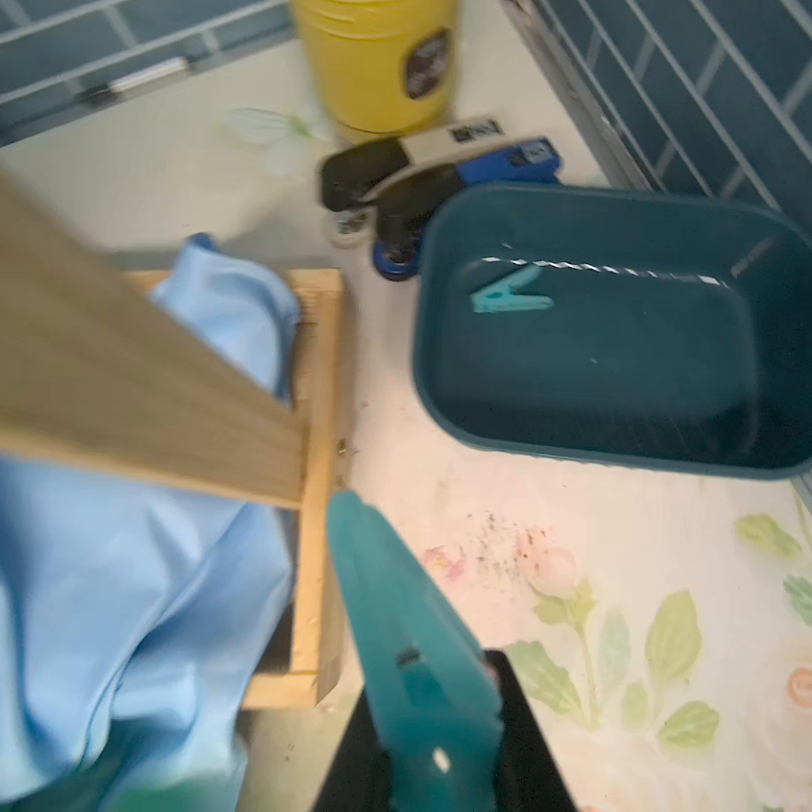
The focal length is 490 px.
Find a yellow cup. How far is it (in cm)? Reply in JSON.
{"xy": [376, 1], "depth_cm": 27.9}
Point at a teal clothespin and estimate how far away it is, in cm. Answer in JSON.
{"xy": [497, 298], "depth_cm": 37.0}
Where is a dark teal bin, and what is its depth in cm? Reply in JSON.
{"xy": [672, 368], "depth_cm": 36.0}
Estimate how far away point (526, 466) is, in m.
0.345
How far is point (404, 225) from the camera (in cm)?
34.3
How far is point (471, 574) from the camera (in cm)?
32.4
